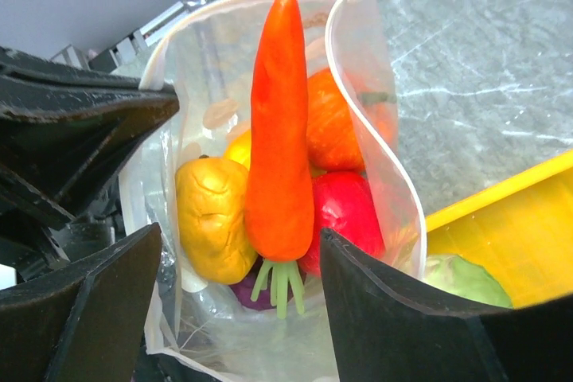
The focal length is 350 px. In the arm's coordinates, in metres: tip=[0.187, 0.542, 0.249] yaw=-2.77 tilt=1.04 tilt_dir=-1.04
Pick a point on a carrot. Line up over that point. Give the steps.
Carrot: pixel (278, 194)
Spot straight below the gripper: (265, 234)
Error right in the picture ≈ 0.010 m
Error up in the picture ≈ 0.021 m
Picture right, in the arm's axes = (cos(yaw), sin(yaw)) = (cos(-2.77), sin(-2.77)) = (-0.932, -0.363)
Picture up, in the arm's axes = (-sin(yaw), cos(yaw)) = (0.363, -0.932)
Move = error right · picture right + error up · picture up = 0.010 · (-0.932, -0.363) + 0.021 · (0.363, -0.932) = (-0.002, -0.023) m
Goal = tip + move = (0.187, 0.542) + (-0.002, -0.023) = (0.185, 0.519) m
Distance to move = √((-0.002)² + (-0.023)²) = 0.023 m
Lined up already (within 0.02 m)? 0.023 ≥ 0.02, so no
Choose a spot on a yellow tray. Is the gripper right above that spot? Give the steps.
Yellow tray: pixel (511, 228)
Spot straight below the gripper: (265, 234)
Error right in the picture ≈ 0.194 m
Error up in the picture ≈ 0.007 m
Picture right, in the arm's axes = (cos(yaw), sin(yaw)) = (cos(-2.77), sin(-2.77)) = (-0.932, -0.363)
Picture up, in the arm's axes = (-sin(yaw), cos(yaw)) = (0.363, -0.932)
Move = error right · picture right + error up · picture up = 0.194 · (-0.932, -0.363) + 0.007 · (0.363, -0.932) = (-0.178, -0.077) m
Goal = tip + move = (0.187, 0.542) + (-0.178, -0.077) = (0.009, 0.465) m
Distance to move = √((-0.178)² + (-0.077)²) = 0.194 m
Lined up (within 0.02 m)? 0.194 ≥ 0.02, so no
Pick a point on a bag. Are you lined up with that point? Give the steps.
Bag: pixel (208, 79)
Spot straight below the gripper: (265, 234)
Error right in the picture ≈ -0.035 m
Error up in the picture ≈ 0.095 m
Picture right, in the arm's axes = (cos(yaw), sin(yaw)) = (cos(-2.77), sin(-2.77)) = (-0.932, -0.363)
Picture up, in the arm's axes = (-sin(yaw), cos(yaw)) = (0.363, -0.932)
Move = error right · picture right + error up · picture up = -0.035 · (-0.932, -0.363) + 0.095 · (0.363, -0.932) = (0.067, -0.076) m
Goal = tip + move = (0.187, 0.542) + (0.067, -0.076) = (0.254, 0.466) m
Distance to move = √(0.067² + (-0.076)²) = 0.101 m
Lined up (within 0.02 m)? 0.101 ≥ 0.02, so no
